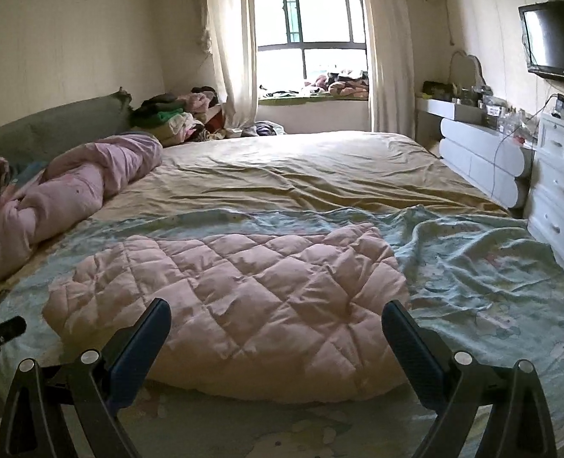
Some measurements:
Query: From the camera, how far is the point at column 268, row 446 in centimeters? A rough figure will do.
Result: Roughly 22 cm from the viewpoint.
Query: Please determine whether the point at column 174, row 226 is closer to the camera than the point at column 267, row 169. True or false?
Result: True.
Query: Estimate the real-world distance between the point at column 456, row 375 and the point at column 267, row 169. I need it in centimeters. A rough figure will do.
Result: I'd say 106 cm.
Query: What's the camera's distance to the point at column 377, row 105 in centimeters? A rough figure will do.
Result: Approximately 240 cm.
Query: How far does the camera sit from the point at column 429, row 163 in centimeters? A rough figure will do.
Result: The camera is 98 cm from the point at column 429, row 163.
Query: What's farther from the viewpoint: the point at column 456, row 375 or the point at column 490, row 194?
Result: The point at column 490, row 194 is further away.
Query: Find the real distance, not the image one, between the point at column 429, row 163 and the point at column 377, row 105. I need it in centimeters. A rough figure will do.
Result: Just about 178 cm.
